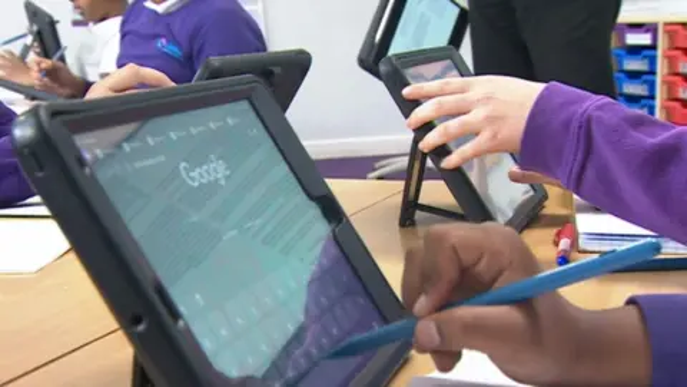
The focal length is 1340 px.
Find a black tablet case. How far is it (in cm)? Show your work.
Position in the image: (441, 152)
Endpoints: (392, 56), (481, 221)
Size in pixels = sqrt((481 - 392)^2 + (221 - 56)^2) = 187 px
Physical size ≈ 21.3 cm
Depth = focal length * physical size / size in pixels = 1340 * 21.3 / 187 = 152.6 cm
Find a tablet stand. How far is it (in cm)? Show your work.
Position in the image: (417, 188)
Endpoints: (412, 139), (422, 211)
Size in pixels = sqrt((422 - 412)^2 + (211 - 139)^2) = 73 px
Physical size ≈ 9.3 cm
Depth = focal length * physical size / size in pixels = 1340 * 9.3 / 73 = 170.7 cm
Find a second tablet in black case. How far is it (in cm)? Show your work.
Position in the image: (467, 179)
Endpoints: (397, 55), (518, 230)
Size in pixels = sqrt((518 - 397)^2 + (230 - 55)^2) = 213 px
Physical size ≈ 25.2 cm
Depth = focal length * physical size / size in pixels = 1340 * 25.2 / 213 = 158.5 cm
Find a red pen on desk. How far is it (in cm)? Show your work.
Position in the image: (564, 244)
Endpoints: (561, 265), (567, 224)
Size in pixels = sqrt((567 - 561)^2 + (265 - 224)^2) = 41 px
Physical size ≈ 4.8 cm
Depth = focal length * physical size / size in pixels = 1340 * 4.8 / 41 = 156.9 cm
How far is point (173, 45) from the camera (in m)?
2.494
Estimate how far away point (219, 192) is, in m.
1.087
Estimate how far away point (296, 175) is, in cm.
120.2
